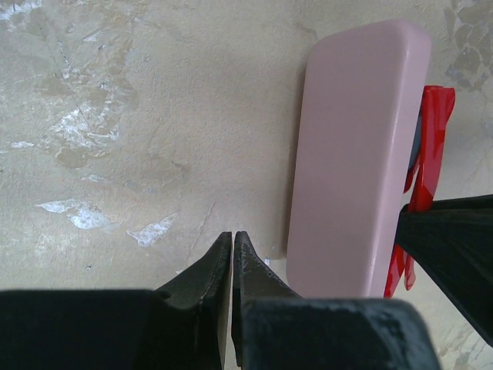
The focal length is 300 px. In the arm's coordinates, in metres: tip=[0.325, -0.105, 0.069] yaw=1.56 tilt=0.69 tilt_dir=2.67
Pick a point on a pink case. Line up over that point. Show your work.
Pink case: pixel (367, 71)
Spot straight below the gripper: (208, 208)
Gap right in the image ≈ 0.061 m
Gap up in the image ≈ 0.079 m
Image right, in the arm's axes = (cos(yaw), sin(yaw)) = (cos(1.56), sin(1.56)) = (0.011, 1.000)
Image up, in the arm's axes = (-sin(yaw), cos(yaw)) = (-1.000, 0.011)
Move = gap right × image right + gap up × image up = 0.061 × (0.011, 1.000) + 0.079 × (-1.000, 0.011) = (-0.078, 0.062) m
Goal = tip + move = (0.325, -0.105) + (-0.078, 0.062) = (0.247, -0.043) m
Distance to move = √((-0.078)² + 0.062²) = 0.100 m
Lined up already (within 0.02 m)? 0.100 ≥ 0.02, so no
